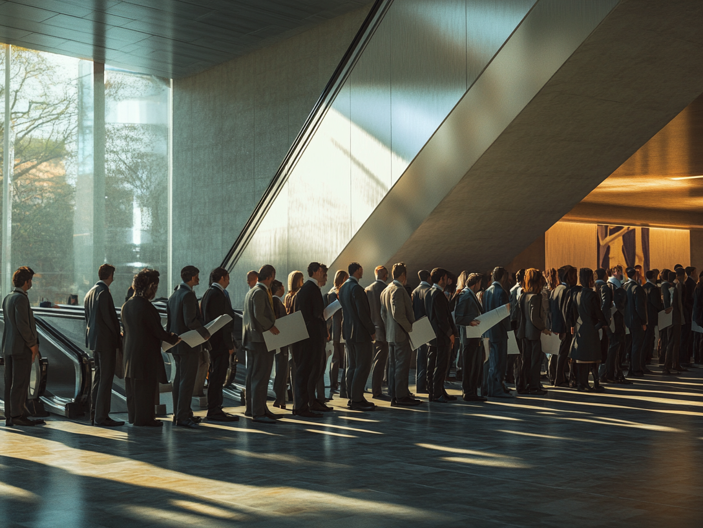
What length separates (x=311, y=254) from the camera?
44.2ft

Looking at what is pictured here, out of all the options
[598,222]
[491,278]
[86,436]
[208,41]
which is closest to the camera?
[86,436]

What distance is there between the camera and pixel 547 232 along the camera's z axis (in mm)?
24146

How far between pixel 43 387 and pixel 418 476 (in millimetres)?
5410

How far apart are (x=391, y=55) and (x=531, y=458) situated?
7038mm

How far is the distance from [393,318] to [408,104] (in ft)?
10.8

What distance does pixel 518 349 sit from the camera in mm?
10703

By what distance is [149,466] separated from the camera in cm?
633

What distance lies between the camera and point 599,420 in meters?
8.40

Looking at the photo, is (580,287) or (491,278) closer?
(580,287)

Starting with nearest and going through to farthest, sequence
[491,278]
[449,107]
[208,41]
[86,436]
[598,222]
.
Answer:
[86,436] → [449,107] → [491,278] → [208,41] → [598,222]

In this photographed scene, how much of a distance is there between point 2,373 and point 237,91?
10.3 m

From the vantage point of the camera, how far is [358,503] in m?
5.10

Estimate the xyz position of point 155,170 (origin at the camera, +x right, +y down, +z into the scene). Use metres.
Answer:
(-5.18, -2.47, 21.55)

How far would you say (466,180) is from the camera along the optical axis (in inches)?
431

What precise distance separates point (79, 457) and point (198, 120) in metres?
15.2

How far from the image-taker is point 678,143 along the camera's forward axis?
1442 cm

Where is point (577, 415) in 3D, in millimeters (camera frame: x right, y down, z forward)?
(2456, 1636, 8818)

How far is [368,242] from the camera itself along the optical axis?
12.6 metres

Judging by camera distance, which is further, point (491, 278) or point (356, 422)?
point (491, 278)

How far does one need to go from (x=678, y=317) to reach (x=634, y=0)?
6527 mm

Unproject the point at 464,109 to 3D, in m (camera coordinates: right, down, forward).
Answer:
(1.46, -1.98, 10.46)

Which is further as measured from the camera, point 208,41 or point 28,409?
point 208,41
